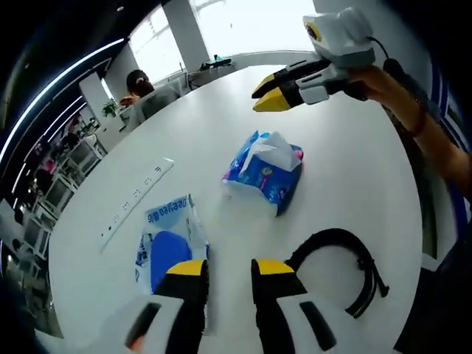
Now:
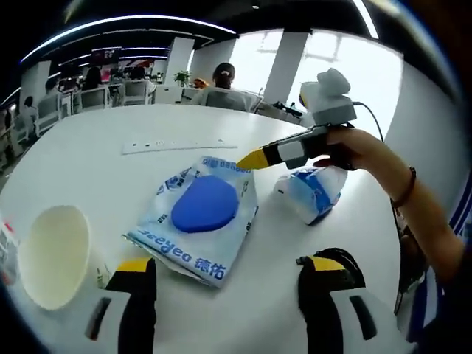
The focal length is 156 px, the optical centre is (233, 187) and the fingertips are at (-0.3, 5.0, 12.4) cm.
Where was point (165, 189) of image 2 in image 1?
[139, 269]
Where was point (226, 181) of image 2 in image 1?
[172, 230]
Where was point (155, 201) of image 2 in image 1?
[140, 288]
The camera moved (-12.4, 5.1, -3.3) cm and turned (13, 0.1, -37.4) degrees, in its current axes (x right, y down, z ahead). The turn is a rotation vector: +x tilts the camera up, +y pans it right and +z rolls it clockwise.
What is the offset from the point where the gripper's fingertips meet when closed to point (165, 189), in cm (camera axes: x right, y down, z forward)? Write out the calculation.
Same point in image 1: (139, 269)
Lens distortion: too large to triangulate
Estimated depth ≈ 20.8 cm
Right of the camera ≈ -9.7 cm
Down from the camera ≈ 0.3 cm
From the fingertips = (right, down, depth) − fingertips = (-9.7, 0.3, 20.8) − (-0.3, 5.0, 12.4) = (-9.4, -4.7, 8.4) cm
Between the fingers? no
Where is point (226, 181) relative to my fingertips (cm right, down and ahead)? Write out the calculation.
Same point in image 1: (172, 230)
Lens distortion: small
Corrected for the turn = (172, 230) rotated by (-13, -0.1, 37.4) degrees = (142, 218)
Shift in x = 142 − 226 = -84 px
Pixels from centre = 142 − 233 = -91 px
Depth = (focal length × move right − pixels from centre × move ahead) ÷ shift = (156 × (-12.4) − (-91) × (-3.3)) ÷ (-84) = (-1934.4 − 300.3) ÷ (-84) = -2234.7 ÷ (-84) = 26.6 cm
Right of the camera = (x − centre x) × depth ÷ focal length = (226 − 233) × 26.6 ÷ 156 = -1.2 cm
Down from the camera = (y − centre y) × depth ÷ focal length = (181 − 187) × 26.6 ÷ 156 = -1.0 cm
From the fingertips = (right, down, depth) − fingertips = (-1.2, -1.0, 26.6) − (-0.3, 5.0, 12.4) = (-0.9, -6.0, 14.2) cm
Between the fingers? no
